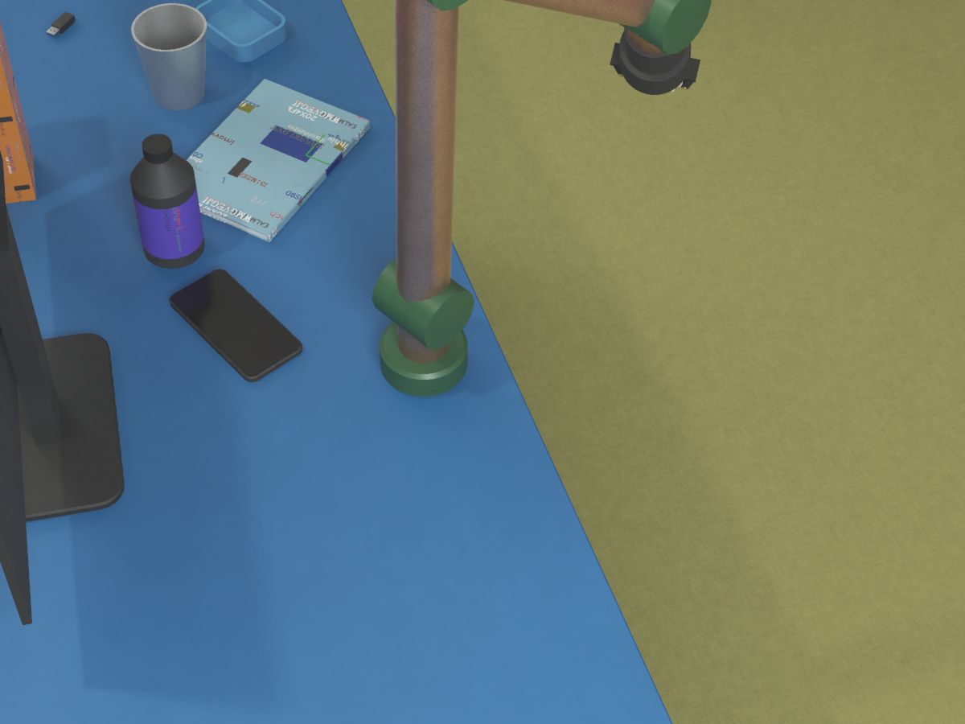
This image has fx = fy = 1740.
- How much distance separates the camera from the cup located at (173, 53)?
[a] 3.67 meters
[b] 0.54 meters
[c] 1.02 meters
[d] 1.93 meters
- [d]
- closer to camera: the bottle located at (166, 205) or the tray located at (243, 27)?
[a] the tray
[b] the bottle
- [b]
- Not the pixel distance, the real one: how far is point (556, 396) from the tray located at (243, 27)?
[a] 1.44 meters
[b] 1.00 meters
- [b]
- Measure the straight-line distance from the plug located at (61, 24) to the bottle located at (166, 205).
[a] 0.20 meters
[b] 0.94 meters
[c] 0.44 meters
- [c]
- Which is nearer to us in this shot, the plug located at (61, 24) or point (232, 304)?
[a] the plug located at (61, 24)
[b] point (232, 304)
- [b]
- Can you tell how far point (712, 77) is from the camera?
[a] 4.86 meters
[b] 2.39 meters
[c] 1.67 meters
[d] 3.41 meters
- [d]
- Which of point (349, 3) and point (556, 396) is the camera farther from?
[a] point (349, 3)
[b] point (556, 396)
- [a]
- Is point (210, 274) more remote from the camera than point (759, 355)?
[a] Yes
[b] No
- [b]
